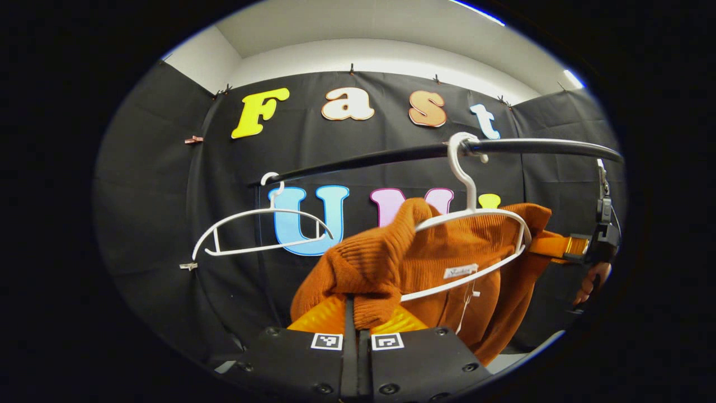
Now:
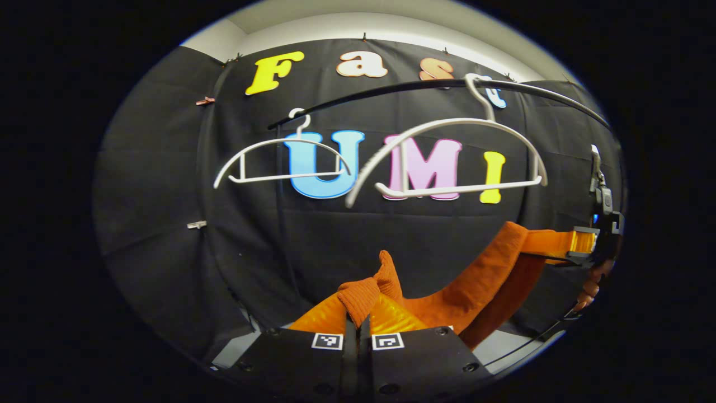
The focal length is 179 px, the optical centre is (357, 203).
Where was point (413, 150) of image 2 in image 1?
[403, 204]
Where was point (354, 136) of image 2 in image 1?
[339, 192]
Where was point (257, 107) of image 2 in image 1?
[242, 153]
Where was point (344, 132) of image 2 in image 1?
[329, 188]
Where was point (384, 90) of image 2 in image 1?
[347, 165]
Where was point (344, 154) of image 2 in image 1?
[328, 213]
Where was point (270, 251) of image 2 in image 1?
[258, 297]
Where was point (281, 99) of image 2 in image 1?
[265, 146]
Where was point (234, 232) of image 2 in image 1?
[223, 275]
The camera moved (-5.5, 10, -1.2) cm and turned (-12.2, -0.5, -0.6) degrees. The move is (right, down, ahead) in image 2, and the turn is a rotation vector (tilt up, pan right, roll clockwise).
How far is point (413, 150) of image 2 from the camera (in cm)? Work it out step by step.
In image 1: (403, 204)
Lens distortion: too large to triangulate
Depth ≈ 68.2 cm
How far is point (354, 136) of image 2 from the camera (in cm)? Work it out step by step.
In image 1: (339, 192)
Lens distortion: too large to triangulate
Depth ≈ 68.0 cm
